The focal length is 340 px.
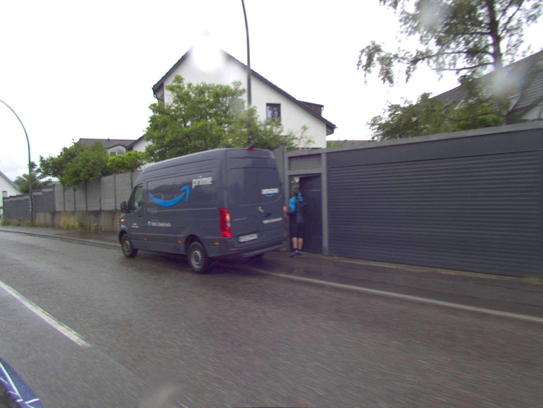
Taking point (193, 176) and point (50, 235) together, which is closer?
point (193, 176)

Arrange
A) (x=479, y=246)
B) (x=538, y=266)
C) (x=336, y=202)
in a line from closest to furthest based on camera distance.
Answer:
(x=538, y=266), (x=479, y=246), (x=336, y=202)

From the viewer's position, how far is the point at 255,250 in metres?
7.20

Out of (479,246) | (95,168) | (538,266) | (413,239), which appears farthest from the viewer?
(95,168)

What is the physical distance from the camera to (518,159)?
6008 millimetres

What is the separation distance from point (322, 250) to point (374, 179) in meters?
2.26

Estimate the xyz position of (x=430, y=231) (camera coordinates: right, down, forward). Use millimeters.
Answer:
(3317, 552, 7039)

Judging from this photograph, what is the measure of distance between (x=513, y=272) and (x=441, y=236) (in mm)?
1338

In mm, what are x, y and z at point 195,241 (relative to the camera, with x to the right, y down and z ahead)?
(-1778, 858, 7958)

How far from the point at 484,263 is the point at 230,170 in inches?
205

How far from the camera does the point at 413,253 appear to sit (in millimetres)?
7249

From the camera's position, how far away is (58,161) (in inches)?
815

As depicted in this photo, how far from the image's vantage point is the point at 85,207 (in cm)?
1999

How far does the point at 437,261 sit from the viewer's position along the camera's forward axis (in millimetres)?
6937

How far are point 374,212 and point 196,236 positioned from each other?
13.6 feet

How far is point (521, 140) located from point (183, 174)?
6.70 m

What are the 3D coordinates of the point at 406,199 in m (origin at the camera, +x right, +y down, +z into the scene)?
(2.94, -0.10, 7.35)

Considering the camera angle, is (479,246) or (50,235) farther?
(50,235)

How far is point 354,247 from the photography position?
8.20 metres

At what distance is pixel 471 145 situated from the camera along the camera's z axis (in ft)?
21.2

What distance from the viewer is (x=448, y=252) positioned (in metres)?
6.81

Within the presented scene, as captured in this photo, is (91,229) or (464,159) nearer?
(464,159)

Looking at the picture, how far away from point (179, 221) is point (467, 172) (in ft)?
20.1
